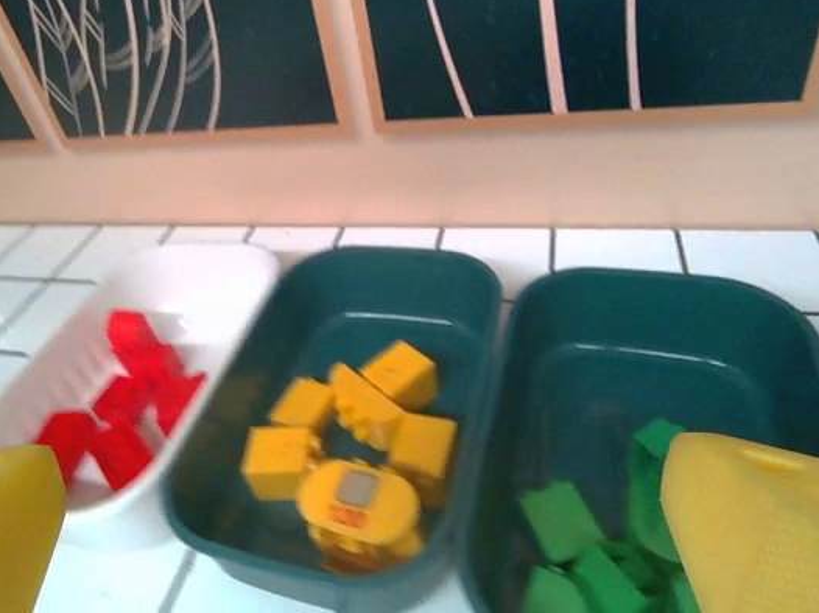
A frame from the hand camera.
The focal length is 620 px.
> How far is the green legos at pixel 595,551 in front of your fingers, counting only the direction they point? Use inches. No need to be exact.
5 in
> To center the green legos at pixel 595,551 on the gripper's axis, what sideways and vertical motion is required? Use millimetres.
118 mm to the right; 191 mm down
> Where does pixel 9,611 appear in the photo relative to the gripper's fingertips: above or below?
below
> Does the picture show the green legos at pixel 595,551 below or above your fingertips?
below
